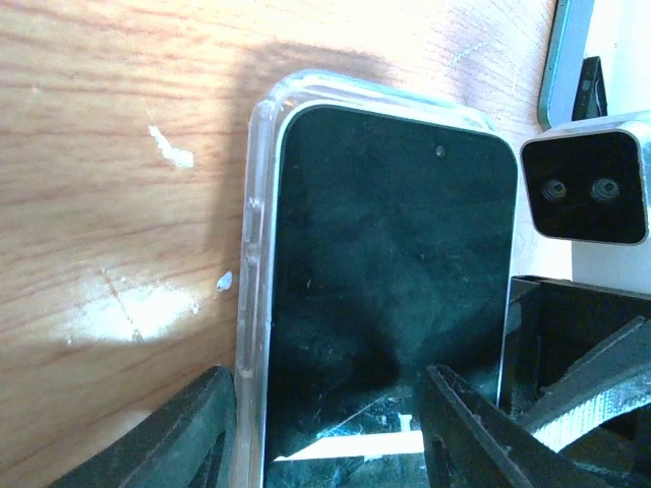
The forward distance from the fingertips along the approach axis to the phone at pixel column 392, row 224 is 0.027 m.
Measured left/right from the fingertips, the case at pixel column 306, row 88 sits 0.006 m left.
Aligning the TCP with the phone at pixel column 392, row 224 requires a shift to the right.
Along where the gripper points, the separation between its tips and the case at pixel column 306, row 88 is 0.039 m.
In the wrist camera image, pointing straight at the case at pixel column 306, row 88 requires the gripper to move up.
